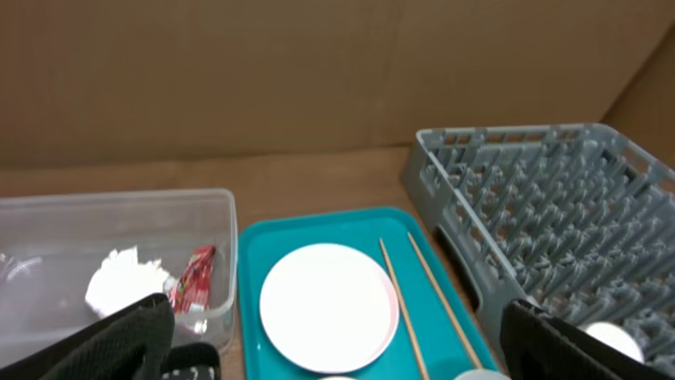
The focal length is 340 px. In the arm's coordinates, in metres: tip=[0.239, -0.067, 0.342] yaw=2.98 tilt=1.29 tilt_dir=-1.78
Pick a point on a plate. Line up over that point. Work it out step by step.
Plate: at (329, 302)
Going straight down, the gripper lands: below the image
Gap right in the image ≈ 0.038 m
Gap up in the image ≈ 0.201 m
Image right, in the arm's axes = (cos(yaw), sin(yaw)) = (cos(2.98), sin(2.98)) = (-0.987, 0.161)
Image up, in the arm's axes = (-sin(yaw), cos(yaw)) = (-0.161, -0.987)
Move = gap right × image right + gap up × image up = 0.038 × (-0.987, 0.161) + 0.201 × (-0.161, -0.987) = (-0.070, -0.192) m
New position = tip + move = (0.239, -0.067) + (-0.070, -0.192) = (0.169, -0.259) m
Length of the move = √((-0.070)² + (-0.192)²) = 0.204 m
Lined up already (within 0.02 m)? 0.204 ≥ 0.02, so no
